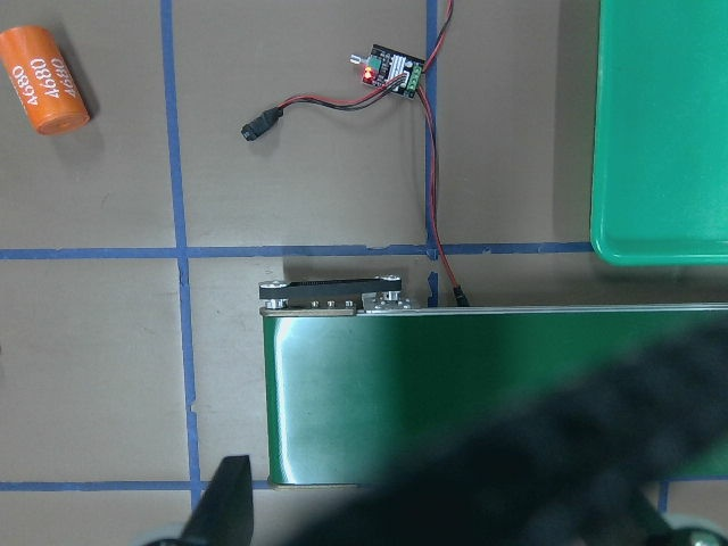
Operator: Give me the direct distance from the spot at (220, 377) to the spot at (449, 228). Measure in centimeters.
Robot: About 27.0 centimeters, straight-line.
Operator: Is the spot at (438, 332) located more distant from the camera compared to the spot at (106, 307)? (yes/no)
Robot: no
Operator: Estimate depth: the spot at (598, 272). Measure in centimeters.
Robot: That's 51.3 centimeters.
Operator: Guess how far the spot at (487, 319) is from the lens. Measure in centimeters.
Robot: Around 44.5 centimeters.
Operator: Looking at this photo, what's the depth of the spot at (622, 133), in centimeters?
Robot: About 49.4 centimeters.
